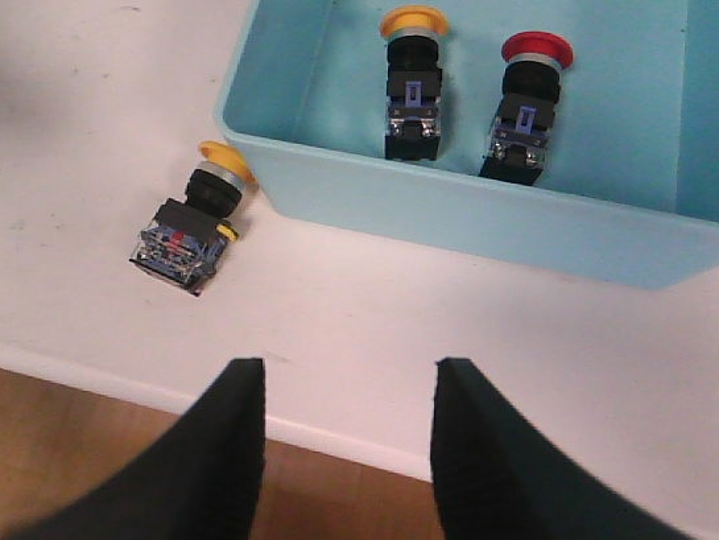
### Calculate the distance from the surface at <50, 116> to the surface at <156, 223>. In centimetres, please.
11.9

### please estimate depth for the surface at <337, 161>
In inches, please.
10.7

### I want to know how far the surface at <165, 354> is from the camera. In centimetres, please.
34.6

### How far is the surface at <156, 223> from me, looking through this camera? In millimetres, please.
334

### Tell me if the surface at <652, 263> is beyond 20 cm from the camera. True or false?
True.

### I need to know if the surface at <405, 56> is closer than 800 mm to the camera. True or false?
True.

